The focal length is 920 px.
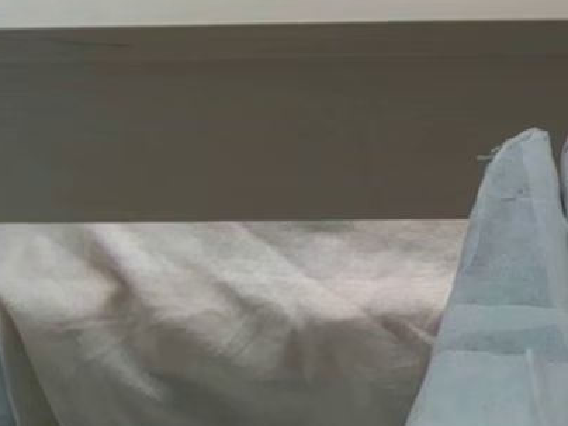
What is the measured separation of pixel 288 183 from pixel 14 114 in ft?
0.355

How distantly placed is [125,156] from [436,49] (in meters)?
0.140

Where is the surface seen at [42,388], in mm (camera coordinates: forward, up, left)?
(708, -126, 166)

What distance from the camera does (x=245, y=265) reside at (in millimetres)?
684

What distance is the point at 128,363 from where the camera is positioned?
2.275 feet

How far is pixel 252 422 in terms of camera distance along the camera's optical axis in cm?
69.0

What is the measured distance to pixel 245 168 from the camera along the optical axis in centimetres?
38.5

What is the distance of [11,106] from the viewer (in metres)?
0.382

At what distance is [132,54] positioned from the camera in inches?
13.77

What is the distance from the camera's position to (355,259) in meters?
0.666

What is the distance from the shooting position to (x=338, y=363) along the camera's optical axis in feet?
2.139

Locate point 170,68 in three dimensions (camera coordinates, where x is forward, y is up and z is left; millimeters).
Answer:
(354, 53, 39)

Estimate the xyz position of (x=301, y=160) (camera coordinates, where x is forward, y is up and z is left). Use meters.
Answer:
(0.376, 0.021, -0.009)

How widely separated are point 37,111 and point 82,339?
1.114 ft

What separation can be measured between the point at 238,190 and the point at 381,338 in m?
0.276

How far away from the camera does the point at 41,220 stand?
1.421 ft
